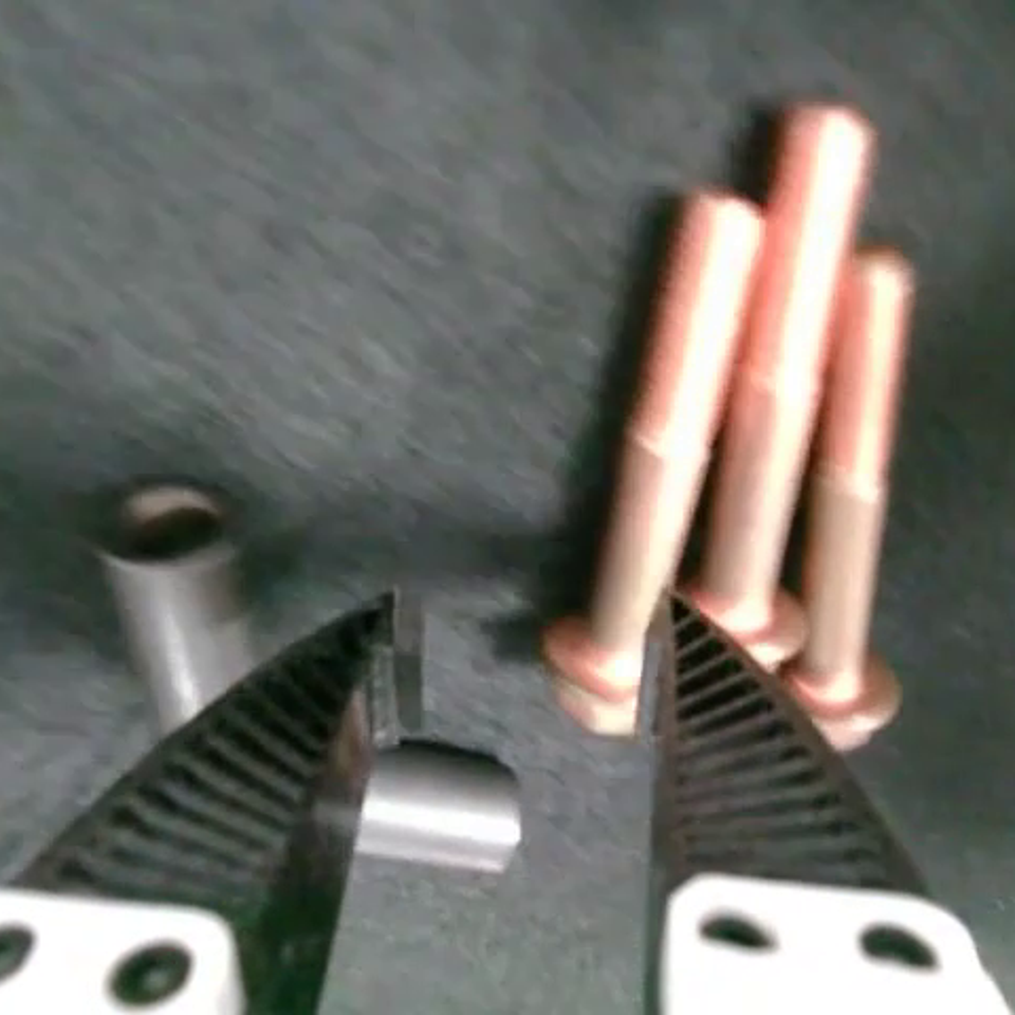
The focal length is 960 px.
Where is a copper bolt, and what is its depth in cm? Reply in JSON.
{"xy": [593, 650], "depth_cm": 13.7}
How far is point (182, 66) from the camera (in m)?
0.10
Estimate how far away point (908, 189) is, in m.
0.11
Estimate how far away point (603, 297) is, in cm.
11.3
